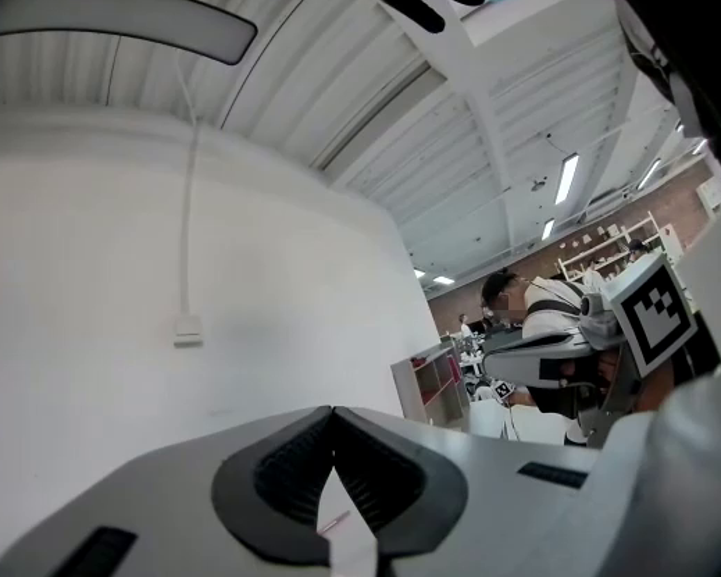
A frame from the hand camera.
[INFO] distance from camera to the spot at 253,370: 0.61 meters.
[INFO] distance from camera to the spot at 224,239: 0.72 meters.
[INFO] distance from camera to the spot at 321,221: 1.28 meters.
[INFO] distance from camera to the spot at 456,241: 3.86 meters.
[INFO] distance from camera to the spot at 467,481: 0.05 meters.
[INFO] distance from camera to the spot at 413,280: 2.05 meters.
